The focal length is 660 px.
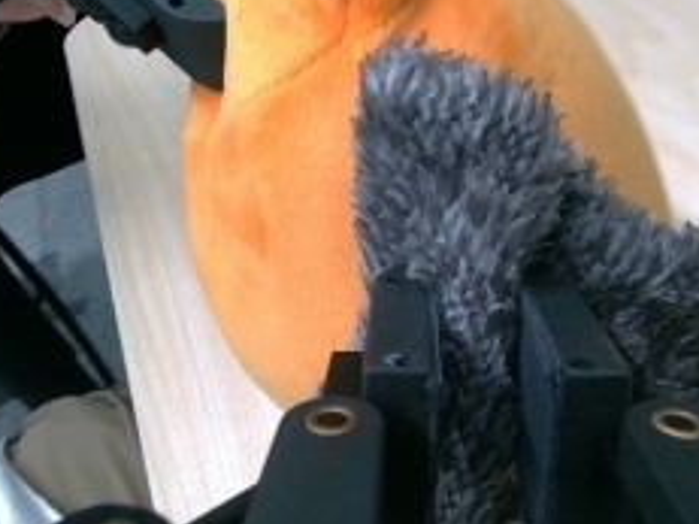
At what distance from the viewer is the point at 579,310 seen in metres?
0.080

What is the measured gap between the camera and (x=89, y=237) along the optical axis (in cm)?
155.2

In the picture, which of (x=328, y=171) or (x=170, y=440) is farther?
(x=170, y=440)

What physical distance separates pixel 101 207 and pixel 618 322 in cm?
30.5

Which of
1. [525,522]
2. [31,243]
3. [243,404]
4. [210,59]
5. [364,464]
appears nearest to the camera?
[364,464]

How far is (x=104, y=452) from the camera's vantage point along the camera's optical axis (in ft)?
1.140

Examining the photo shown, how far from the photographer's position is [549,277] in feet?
0.297

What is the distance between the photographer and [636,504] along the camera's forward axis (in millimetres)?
60

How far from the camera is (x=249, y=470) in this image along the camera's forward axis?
0.220 m

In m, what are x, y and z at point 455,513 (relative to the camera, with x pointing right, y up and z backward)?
(0.014, -0.033, -0.084)

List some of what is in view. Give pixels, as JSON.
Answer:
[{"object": "orange plush toy", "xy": [292, 189]}]

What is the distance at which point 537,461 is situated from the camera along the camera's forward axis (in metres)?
0.076

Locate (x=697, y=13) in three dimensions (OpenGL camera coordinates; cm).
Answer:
(14.6, 10.4, -26.5)

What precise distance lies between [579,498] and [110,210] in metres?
0.312

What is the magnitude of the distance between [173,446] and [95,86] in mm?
279

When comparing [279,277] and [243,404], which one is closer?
[279,277]

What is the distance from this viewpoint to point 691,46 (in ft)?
0.834

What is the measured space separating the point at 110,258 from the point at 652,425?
0.954 ft
